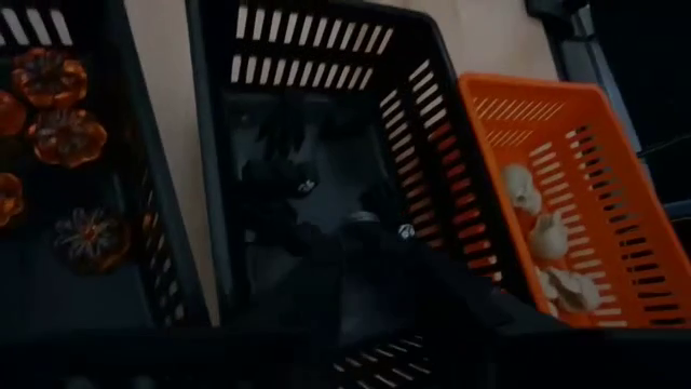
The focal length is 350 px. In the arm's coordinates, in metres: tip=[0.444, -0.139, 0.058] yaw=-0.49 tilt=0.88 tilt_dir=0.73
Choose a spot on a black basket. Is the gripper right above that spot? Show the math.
Black basket: pixel (145, 296)
Going straight down, the gripper lands at: (324, 291)
Error right in the picture ≈ -0.070 m
Error up in the picture ≈ -0.007 m
Picture right, in the arm's axes = (cos(yaw), sin(yaw)) = (cos(-0.49), sin(-0.49)) = (0.882, -0.471)
Picture up, in the arm's axes = (-sin(yaw), cos(yaw)) = (0.471, 0.882)
Move = error right * picture right + error up * picture up = -0.070 * (0.882, -0.471) + (-0.007) * (0.471, 0.882) = (-0.065, 0.027) m
Target = tip + move = (0.444, -0.139) + (-0.065, 0.027) = (0.379, -0.112) m
Length of the move = sqrt((-0.065)^2 + 0.027^2) = 0.070 m
Lined up (within 0.02 m)? 0.070 >= 0.02, so no
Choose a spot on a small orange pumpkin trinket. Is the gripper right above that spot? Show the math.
Small orange pumpkin trinket: pixel (49, 76)
Going straight down, the gripper lands at: (324, 291)
Error right in the picture ≈ -0.121 m
Error up in the picture ≈ 0.072 m
Picture right, in the arm's axes = (cos(yaw), sin(yaw)) = (cos(-0.49), sin(-0.49)) = (0.882, -0.471)
Picture up, in the arm's axes = (-sin(yaw), cos(yaw)) = (0.471, 0.882)
Move = error right * picture right + error up * picture up = -0.121 * (0.882, -0.471) + 0.072 * (0.471, 0.882) = (-0.073, 0.120) m
Target = tip + move = (0.444, -0.139) + (-0.073, 0.120) = (0.371, -0.019) m
Length of the move = sqrt((-0.073)^2 + 0.120^2) = 0.140 m
Lined up (within 0.02 m)? 0.140 >= 0.02, so no
